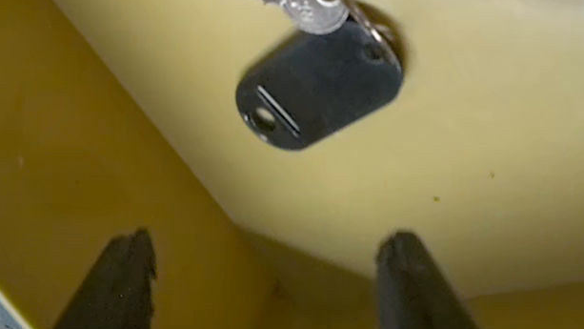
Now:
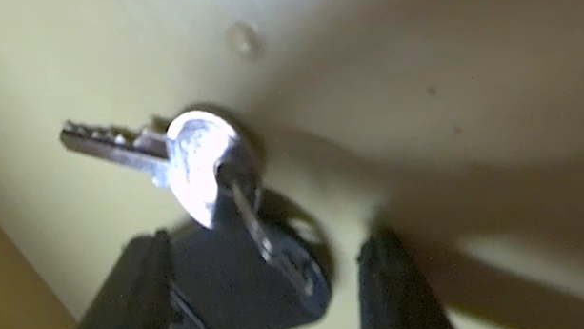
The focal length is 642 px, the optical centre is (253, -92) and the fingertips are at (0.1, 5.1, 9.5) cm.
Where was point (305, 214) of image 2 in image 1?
[386, 19]
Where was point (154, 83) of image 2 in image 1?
out of view
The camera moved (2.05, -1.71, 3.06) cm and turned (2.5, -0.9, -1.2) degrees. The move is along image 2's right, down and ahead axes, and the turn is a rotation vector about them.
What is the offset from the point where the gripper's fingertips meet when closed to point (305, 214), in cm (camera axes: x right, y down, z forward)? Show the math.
Same point in image 1: (386, 19)
Lens distortion: small
Corrected for the turn = (386, 19) rotated by (-2.5, 0.9, 1.2) degrees = (395, 51)
Shift in y = 51 - 214 = -163 px
Pixels from centre = 51 - (-92) = 143 px
Depth = (focal length * move down - pixels from centre * move ahead) / shift = (642 * (-1.71) - 143 * 3.06) / (-163) = (-1097.82 - 437.58) / (-163) = -1535.4 / (-163) = 9.4 cm
Right of the camera ~ 0.8 cm
Down from the camera ~ 4.2 cm
Offset = (right, down, depth) - fingertips = (0.8, 4.2, 9.4) - (0.1, 5.1, 9.5) = (0.7, -0.9, -0.1) cm
Would the fingertips close on that exact spot? yes
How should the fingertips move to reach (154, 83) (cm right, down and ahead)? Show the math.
Same point in image 1: out of view, so can't triangulate
Depth ~ 10.2 cm
Right of the camera ~ -1.6 cm
Down from the camera ~ 2.6 cm
Offset = (right, down, depth) - fingertips = (-1.6, 2.6, 10.2) - (0.1, 5.1, 9.5) = (-1.7, -2.5, 0.7) cm
Would the fingertips close on that exact spot? no
